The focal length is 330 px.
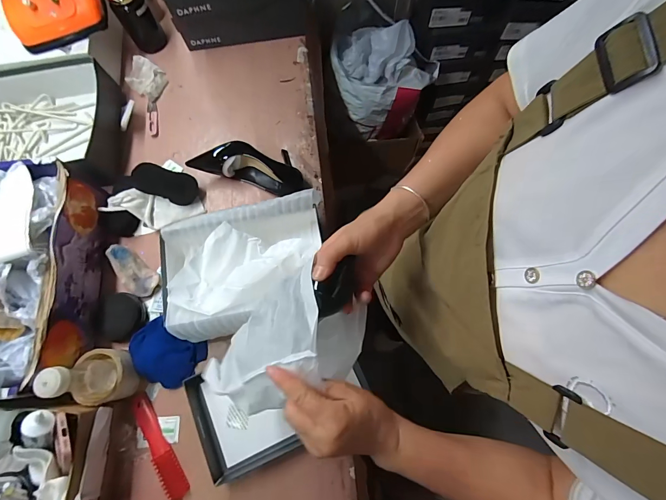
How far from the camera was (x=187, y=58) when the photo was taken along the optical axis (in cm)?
83.6

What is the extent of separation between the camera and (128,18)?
760 mm

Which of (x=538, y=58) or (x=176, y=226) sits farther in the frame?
(x=176, y=226)

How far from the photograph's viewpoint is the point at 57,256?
1.888 ft

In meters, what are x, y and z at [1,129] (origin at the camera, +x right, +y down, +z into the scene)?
(-0.763, -0.277, 0.769)

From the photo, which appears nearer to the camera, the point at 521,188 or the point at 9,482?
the point at 521,188

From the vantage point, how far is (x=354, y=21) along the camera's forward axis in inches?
41.04

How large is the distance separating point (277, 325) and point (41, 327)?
0.426 meters

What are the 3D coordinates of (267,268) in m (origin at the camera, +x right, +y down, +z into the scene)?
(-0.115, 0.032, 0.585)

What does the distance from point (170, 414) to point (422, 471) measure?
19.59 inches

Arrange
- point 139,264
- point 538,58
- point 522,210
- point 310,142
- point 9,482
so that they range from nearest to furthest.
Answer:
point 522,210 < point 538,58 < point 9,482 < point 139,264 < point 310,142

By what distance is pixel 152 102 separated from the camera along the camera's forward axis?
2.643 ft

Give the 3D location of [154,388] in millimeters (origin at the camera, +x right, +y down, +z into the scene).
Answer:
(-342, 264, 639)

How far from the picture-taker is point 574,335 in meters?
0.226

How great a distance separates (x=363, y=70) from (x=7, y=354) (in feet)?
3.173

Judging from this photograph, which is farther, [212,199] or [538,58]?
[212,199]

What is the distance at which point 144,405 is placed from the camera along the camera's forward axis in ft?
2.060

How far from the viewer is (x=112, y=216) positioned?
688 mm

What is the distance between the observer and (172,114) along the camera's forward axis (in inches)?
31.40

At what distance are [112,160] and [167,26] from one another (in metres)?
0.399

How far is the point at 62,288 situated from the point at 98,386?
0.591 ft

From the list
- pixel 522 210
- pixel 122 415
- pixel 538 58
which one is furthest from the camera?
pixel 122 415

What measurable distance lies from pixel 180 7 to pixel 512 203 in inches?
31.88
